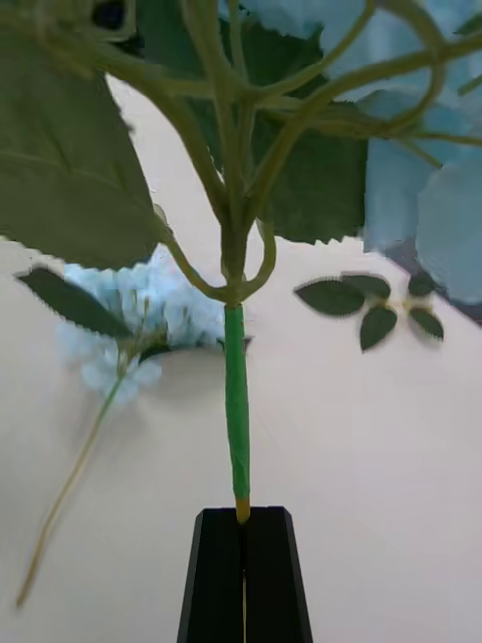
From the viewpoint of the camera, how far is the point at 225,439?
0.372m

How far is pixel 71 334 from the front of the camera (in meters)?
0.423

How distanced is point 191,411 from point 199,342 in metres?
0.069

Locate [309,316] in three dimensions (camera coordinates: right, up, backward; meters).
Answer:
(0.080, 0.006, -0.429)

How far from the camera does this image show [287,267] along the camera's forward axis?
1.501ft

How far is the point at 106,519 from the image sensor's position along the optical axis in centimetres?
34.3

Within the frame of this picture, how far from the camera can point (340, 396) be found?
0.390m

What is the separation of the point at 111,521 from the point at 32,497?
0.077 m

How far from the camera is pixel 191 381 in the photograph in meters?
0.398

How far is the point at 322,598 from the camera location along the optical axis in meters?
0.317

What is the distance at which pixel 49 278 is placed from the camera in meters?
0.302

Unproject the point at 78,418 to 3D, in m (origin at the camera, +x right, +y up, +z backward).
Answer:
(-0.153, -0.093, -0.383)

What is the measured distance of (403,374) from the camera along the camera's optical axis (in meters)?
0.399

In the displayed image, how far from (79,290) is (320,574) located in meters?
0.305

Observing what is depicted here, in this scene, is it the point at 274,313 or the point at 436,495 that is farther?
the point at 274,313

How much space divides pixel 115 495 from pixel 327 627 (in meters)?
0.204

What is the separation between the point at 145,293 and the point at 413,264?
30.8 centimetres

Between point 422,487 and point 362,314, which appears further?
point 362,314

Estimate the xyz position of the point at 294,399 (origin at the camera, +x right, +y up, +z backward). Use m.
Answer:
(0.058, -0.075, -0.389)

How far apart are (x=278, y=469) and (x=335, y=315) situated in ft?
0.562

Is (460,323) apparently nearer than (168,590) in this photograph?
No
